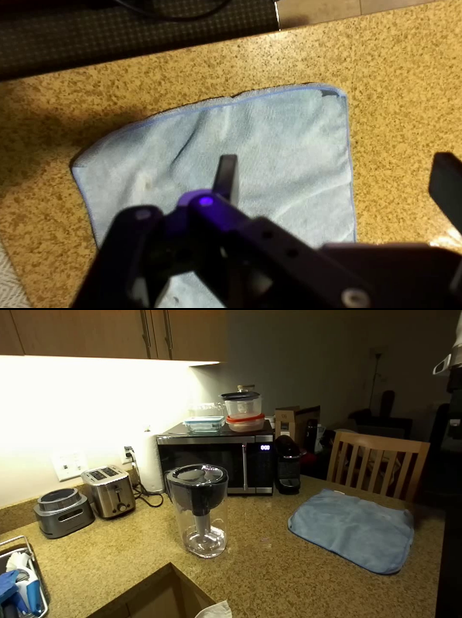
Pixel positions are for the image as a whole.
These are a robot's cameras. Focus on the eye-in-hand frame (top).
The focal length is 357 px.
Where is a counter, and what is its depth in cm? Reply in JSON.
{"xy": [433, 80], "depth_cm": 58.4}
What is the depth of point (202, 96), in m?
0.487
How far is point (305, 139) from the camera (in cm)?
54.4
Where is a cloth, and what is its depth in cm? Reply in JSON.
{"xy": [277, 143], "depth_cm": 53.2}
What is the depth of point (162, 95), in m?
0.472
